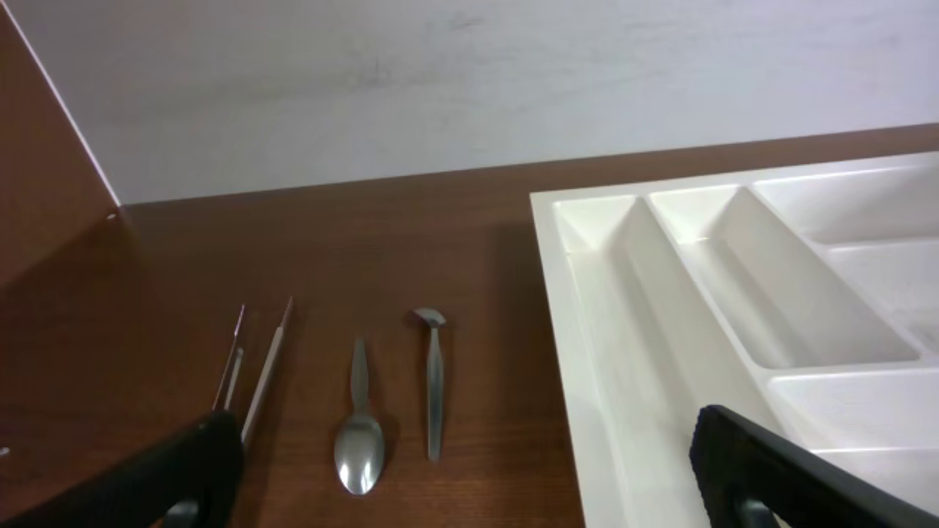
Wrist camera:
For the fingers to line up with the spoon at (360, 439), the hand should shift six centimetres left.
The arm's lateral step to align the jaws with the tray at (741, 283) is twenty-one centimetres right.
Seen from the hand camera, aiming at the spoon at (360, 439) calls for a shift down.
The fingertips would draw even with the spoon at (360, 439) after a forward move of twelve centimetres.
